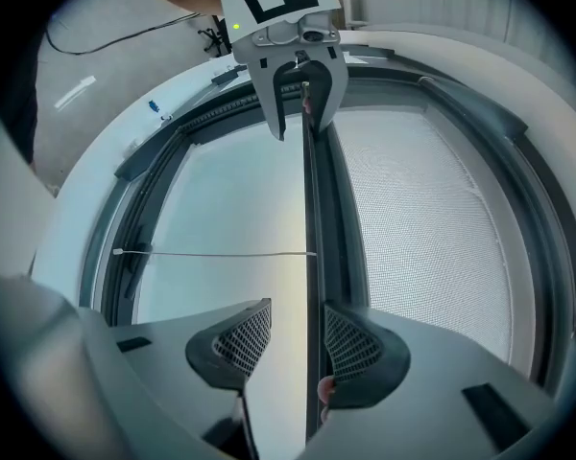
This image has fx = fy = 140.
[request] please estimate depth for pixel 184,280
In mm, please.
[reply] 227
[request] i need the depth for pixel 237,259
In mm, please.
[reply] 216
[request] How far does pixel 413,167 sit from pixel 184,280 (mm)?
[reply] 469
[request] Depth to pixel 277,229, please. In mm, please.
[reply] 219
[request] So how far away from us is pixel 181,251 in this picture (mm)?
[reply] 255
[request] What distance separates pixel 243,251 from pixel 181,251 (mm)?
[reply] 148
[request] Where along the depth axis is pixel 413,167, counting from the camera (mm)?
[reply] 201
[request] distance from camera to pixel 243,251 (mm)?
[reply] 219
